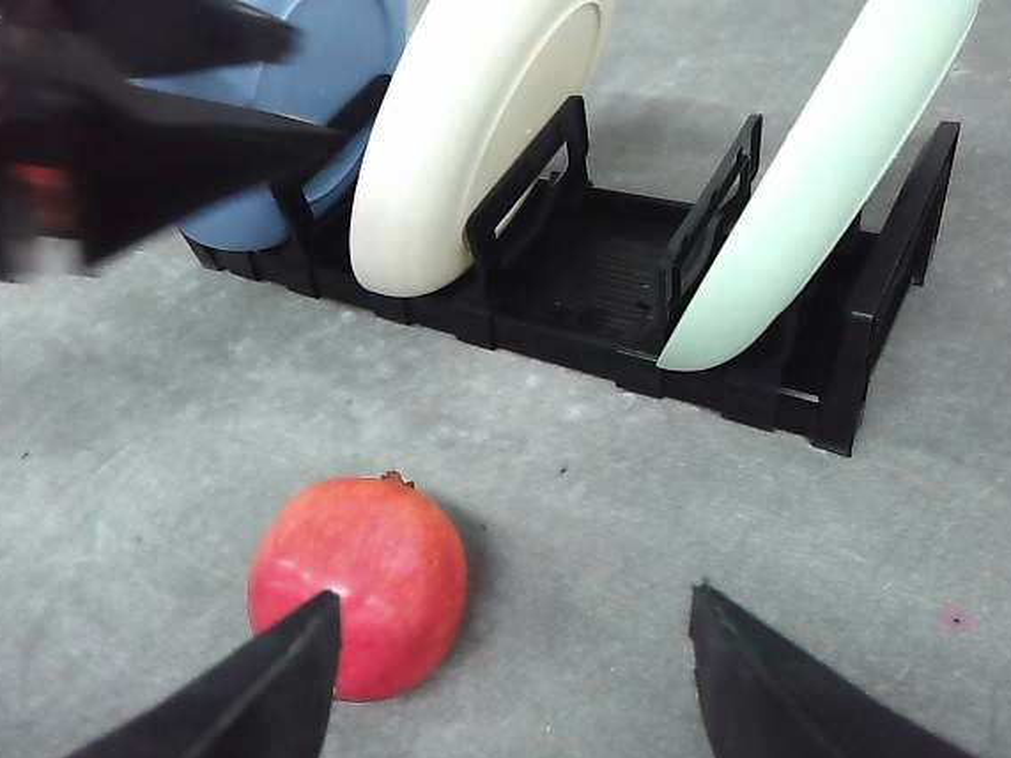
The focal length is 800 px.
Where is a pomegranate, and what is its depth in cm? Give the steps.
Location: (369, 541)
Edges: (279, 513), (447, 649)
Apparent size = sqrt((447 - 279)^2 + (649 - 513)^2) = 216 px
True size: about 7.6 cm
Depth = focal length * true size / apparent size = 800 * 7.6 / 216 = 28.1 cm
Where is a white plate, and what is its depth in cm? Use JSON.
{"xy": [900, 48], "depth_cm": 20.6}
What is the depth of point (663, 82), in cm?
52.8
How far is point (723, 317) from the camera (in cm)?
26.0
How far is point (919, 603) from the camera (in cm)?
28.5
